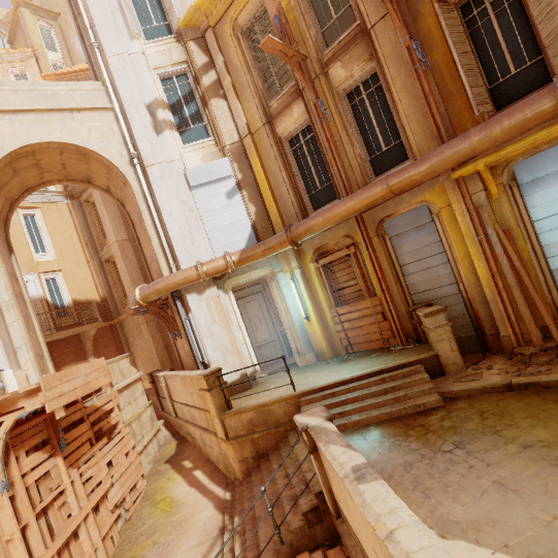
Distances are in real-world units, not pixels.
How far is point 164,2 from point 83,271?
566 inches

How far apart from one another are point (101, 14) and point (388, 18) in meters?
9.32

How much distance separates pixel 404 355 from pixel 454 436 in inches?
120

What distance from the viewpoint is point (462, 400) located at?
254 inches

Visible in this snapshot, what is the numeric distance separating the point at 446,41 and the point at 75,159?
11247mm

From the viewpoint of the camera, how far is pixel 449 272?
8.47 metres

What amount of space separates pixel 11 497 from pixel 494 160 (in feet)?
37.0

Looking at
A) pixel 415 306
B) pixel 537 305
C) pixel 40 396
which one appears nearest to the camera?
pixel 40 396

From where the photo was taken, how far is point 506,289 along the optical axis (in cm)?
736

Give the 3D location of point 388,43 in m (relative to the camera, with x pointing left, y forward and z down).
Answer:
(-2.63, 8.29, -5.66)

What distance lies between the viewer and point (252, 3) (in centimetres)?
1059

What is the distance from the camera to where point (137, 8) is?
1197 cm

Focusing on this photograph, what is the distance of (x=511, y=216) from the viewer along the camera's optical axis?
7295 mm

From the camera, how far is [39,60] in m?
30.5

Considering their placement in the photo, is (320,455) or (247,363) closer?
(320,455)

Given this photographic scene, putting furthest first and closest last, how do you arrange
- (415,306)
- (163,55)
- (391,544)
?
(163,55), (415,306), (391,544)

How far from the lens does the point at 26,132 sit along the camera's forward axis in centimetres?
991

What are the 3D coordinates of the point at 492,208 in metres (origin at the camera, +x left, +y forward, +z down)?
(-4.70, 7.45, -1.52)

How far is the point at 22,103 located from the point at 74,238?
37.2 ft

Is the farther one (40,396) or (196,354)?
(196,354)

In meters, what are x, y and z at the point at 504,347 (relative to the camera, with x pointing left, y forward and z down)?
(-5.11, 7.52, 1.56)

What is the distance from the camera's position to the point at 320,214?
8.96 metres

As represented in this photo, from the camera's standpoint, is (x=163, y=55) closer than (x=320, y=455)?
No
